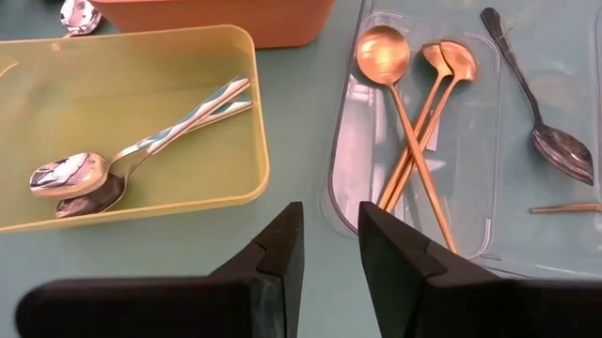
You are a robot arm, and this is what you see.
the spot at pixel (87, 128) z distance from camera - 0.251 m
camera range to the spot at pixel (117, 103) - 0.259 m
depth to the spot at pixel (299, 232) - 0.085 m
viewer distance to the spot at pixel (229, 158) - 0.254 m
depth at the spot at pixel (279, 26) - 0.239 m
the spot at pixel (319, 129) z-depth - 0.268 m
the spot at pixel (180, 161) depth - 0.250 m
